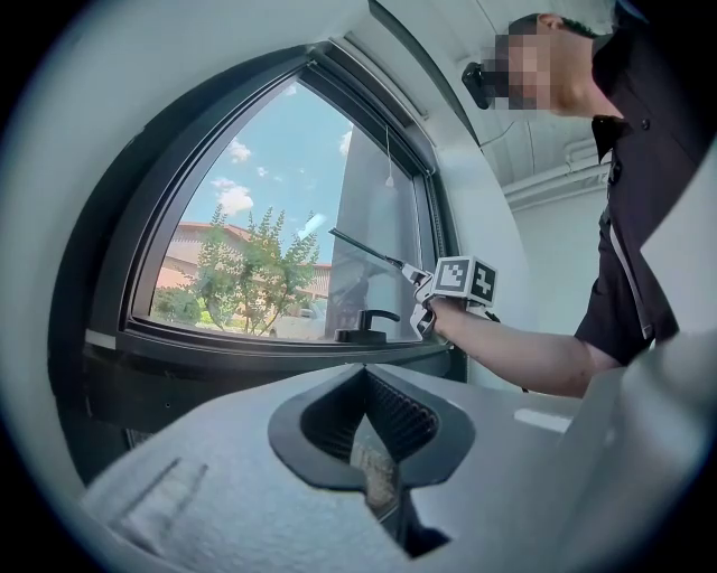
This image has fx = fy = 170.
Operator: Report the depth value at the point at column 388, row 132. Answer in meters. Digits only.
Robot: 0.496
Operator: Depth of the point at column 486, row 359 from the viewer in meters? Digits only.
Robot: 0.210
Operator: What's the distance from my viewpoint to the point at column 255, row 284 in meters? Digits only.
Robot: 0.250
